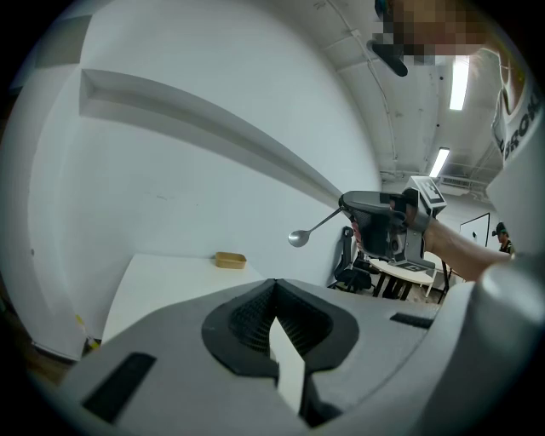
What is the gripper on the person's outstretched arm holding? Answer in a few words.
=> A metal spoon
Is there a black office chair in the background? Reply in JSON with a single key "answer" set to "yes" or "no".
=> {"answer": "yes"}
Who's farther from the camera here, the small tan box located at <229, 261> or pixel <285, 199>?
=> pixel <285, 199>
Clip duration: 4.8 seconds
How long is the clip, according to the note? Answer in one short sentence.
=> The clip is 4.8 seconds long.
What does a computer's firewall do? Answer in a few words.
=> Filters network traffic
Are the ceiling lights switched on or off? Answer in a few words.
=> Switched on
